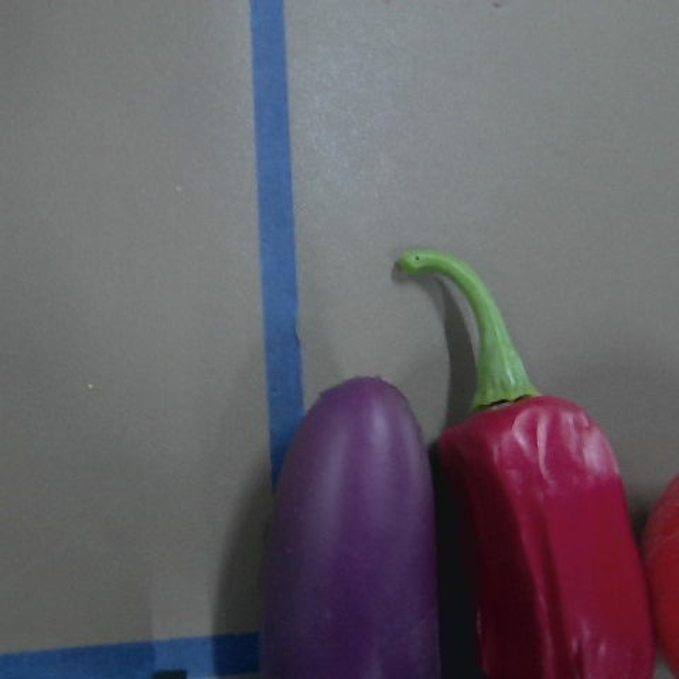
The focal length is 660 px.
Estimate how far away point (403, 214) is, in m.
0.191
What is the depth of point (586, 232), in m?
0.202
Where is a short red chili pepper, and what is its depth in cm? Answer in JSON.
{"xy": [531, 466], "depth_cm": 15.3}
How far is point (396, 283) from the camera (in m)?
0.188
